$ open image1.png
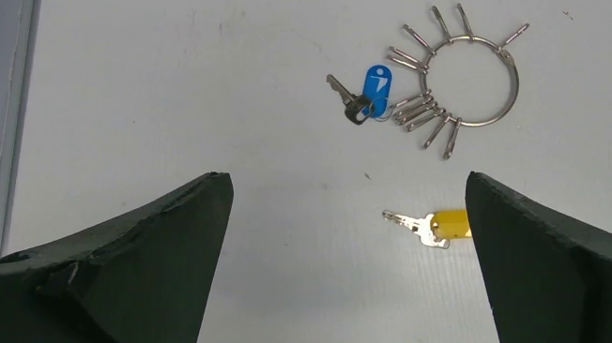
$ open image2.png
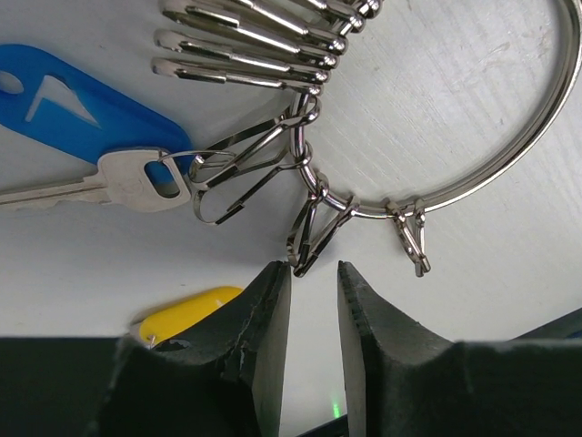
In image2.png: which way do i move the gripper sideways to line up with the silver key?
Left.
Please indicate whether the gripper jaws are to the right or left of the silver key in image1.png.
Left.
